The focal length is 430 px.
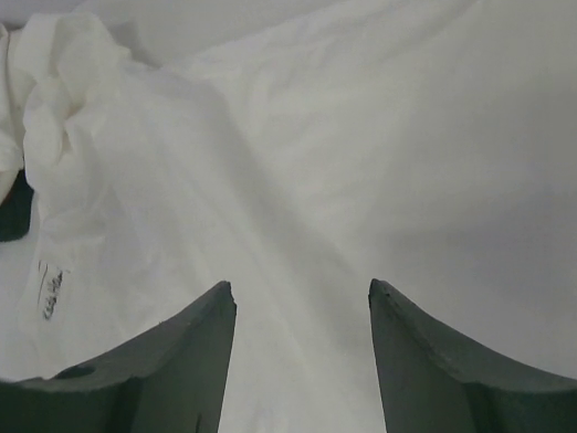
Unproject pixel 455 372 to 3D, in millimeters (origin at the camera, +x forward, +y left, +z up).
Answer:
(70, -28, -26)

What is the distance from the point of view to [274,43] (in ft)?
0.954

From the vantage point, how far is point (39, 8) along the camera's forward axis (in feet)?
1.709

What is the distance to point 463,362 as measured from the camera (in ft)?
0.250

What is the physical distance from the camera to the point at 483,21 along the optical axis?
0.661ft

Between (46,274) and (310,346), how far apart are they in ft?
1.233

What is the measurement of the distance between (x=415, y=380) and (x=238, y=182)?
23.3 centimetres

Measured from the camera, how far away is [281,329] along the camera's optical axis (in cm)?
27.1

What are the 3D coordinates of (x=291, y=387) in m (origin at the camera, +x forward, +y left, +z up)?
(0.263, -0.002, -0.106)

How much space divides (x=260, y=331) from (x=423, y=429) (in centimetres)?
21.1

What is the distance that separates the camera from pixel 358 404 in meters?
0.231

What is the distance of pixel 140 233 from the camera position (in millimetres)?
382

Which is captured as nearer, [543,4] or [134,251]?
[543,4]

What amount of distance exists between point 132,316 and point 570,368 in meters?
0.339

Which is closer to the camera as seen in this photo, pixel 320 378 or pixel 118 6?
pixel 320 378

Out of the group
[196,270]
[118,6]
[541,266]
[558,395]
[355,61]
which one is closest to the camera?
[558,395]

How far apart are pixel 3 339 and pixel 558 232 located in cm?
71.6

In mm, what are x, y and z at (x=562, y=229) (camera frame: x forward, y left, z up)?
(173, -114, -5)

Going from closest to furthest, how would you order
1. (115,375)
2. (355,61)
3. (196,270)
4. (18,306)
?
1. (115,375)
2. (355,61)
3. (196,270)
4. (18,306)

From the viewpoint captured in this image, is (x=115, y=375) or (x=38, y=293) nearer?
(x=115, y=375)

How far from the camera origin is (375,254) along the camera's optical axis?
0.755ft

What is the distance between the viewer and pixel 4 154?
517mm

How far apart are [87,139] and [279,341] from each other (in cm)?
28.9
